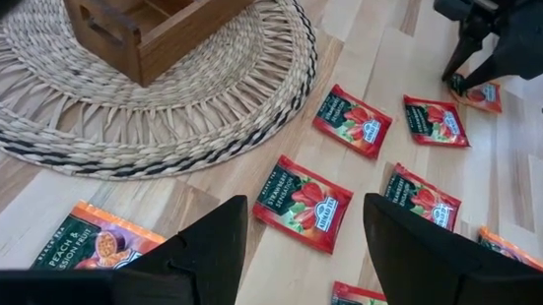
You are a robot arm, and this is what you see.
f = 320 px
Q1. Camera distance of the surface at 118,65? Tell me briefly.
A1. Its depth is about 28.9 cm.

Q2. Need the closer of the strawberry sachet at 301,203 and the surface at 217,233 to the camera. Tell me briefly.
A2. The surface at 217,233 is closer.

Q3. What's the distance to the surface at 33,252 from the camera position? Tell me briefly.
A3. Approximately 21.7 cm.

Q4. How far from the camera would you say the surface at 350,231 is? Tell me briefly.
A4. That's 28.0 cm.

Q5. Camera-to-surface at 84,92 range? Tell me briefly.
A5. Looks like 28.0 cm.

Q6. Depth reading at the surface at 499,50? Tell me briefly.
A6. 32.0 cm.

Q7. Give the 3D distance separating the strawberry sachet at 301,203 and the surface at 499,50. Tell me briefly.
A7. I get 25.9 cm.

